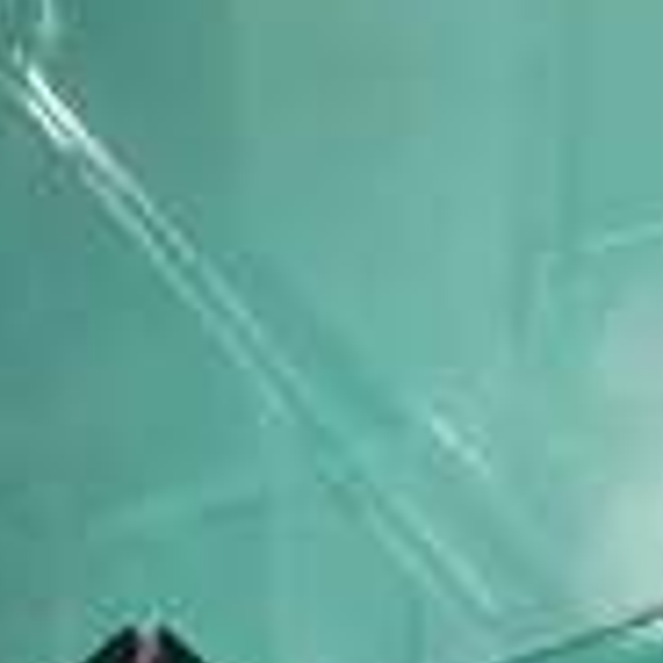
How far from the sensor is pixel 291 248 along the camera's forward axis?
31.4cm

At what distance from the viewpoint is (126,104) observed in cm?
28.7

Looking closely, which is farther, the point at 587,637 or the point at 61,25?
the point at 587,637

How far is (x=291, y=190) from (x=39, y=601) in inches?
3.67

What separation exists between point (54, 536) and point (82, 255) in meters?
0.06

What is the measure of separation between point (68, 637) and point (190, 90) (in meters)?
0.11

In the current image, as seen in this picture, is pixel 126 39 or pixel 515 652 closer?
pixel 126 39

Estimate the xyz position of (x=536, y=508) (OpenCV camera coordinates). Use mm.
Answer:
(43, 37, 369)

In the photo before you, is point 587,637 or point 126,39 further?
point 587,637

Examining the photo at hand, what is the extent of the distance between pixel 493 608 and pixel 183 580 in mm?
75

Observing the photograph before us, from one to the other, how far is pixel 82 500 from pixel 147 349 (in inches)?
1.29

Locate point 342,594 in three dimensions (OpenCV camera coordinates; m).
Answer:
(0.002, 0.054, 0.358)

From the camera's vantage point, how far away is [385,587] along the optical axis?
36.2cm

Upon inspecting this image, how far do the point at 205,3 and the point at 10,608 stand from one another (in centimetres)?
12.2

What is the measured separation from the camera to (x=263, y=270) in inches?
12.33

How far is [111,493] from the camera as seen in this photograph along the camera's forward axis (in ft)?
1.06

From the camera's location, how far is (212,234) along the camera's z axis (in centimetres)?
30.5

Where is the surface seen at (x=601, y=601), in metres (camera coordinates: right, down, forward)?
(0.060, 0.060, 0.390)

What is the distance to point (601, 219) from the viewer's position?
1.114 feet

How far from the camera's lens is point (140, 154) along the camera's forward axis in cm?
29.2

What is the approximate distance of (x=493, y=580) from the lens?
14.70 inches
